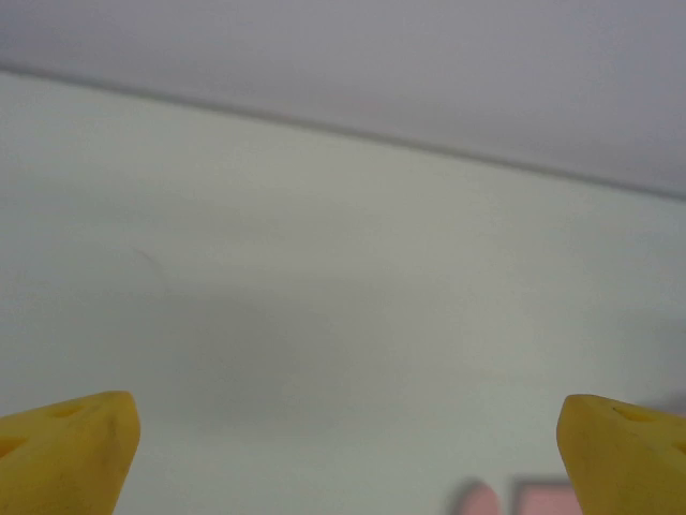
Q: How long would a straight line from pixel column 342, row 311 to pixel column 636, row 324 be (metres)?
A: About 0.281 m.
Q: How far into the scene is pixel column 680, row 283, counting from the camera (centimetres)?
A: About 43.9 cm.
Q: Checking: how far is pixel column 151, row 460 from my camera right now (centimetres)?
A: About 23.5 cm.
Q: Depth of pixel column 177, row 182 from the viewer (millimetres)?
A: About 373 mm.
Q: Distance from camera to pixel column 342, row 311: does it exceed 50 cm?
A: Nope.
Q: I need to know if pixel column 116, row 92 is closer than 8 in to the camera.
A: Nope.
